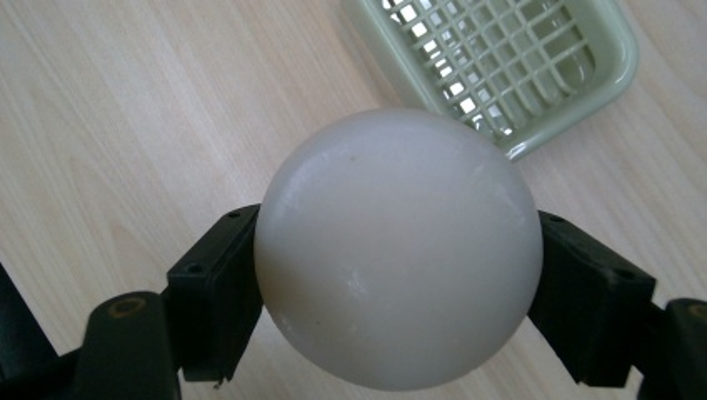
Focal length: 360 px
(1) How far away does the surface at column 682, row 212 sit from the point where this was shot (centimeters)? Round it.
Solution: 18 cm
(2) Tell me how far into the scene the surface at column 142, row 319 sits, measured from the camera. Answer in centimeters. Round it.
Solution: 6 cm
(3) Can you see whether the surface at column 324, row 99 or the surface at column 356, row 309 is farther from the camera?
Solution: the surface at column 324, row 99
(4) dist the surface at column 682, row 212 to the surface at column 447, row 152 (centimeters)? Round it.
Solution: 18 cm
